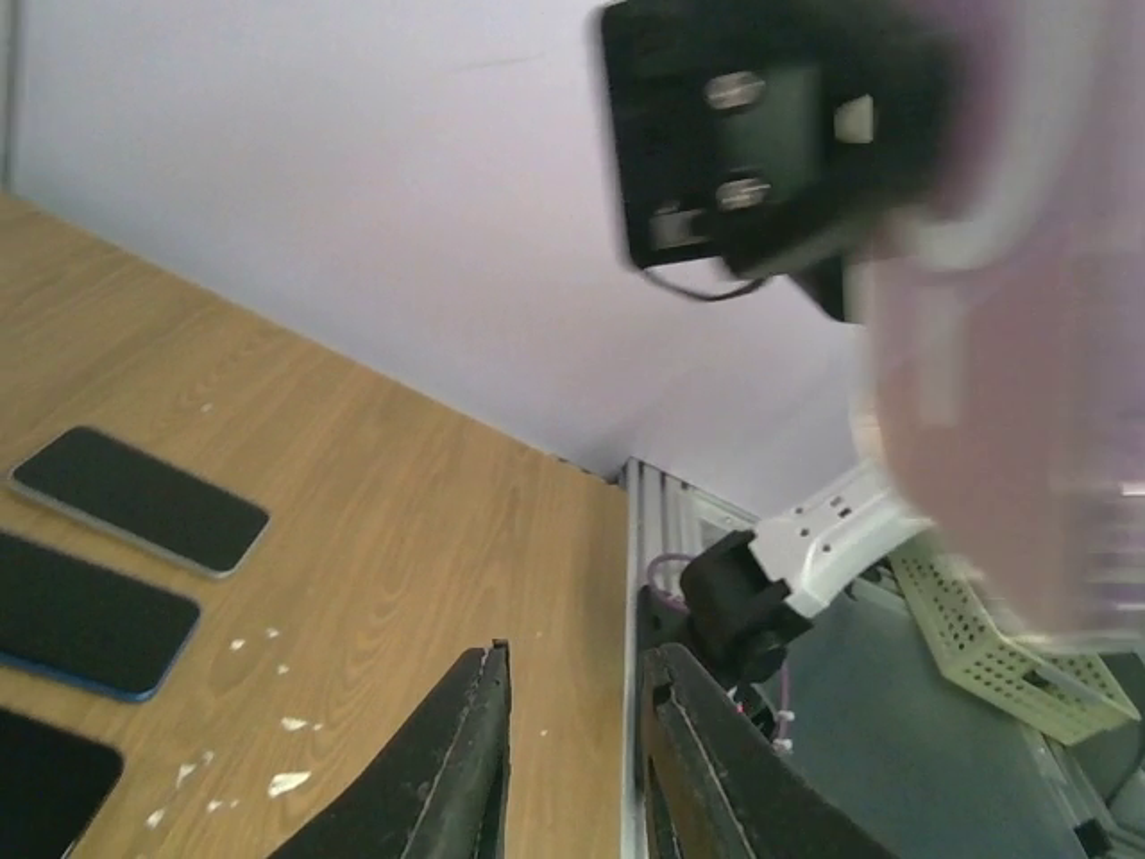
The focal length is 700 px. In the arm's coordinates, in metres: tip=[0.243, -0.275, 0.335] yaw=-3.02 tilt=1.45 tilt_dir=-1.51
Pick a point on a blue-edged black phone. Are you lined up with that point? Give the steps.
Blue-edged black phone: at (101, 630)
Spot straight below the gripper: below the image
Error right in the image ≈ -0.135 m
Error up in the image ≈ 0.205 m
Image right, in the arm's axes = (cos(yaw), sin(yaw)) = (cos(-3.02), sin(-3.02)) = (-0.993, -0.121)
Image up, in the arm's axes = (-sin(yaw), cos(yaw)) = (0.121, -0.993)
Move = error right * image right + error up * image up = -0.135 * (-0.993, -0.121) + 0.205 * (0.121, -0.993) = (0.159, -0.187) m
Target = tip + move = (0.243, -0.275) + (0.159, -0.187) = (0.402, -0.462) m
Length of the move = sqrt(0.159^2 + (-0.187)^2) = 0.245 m
Lined up (within 0.02 m)? 0.245 >= 0.02, so no
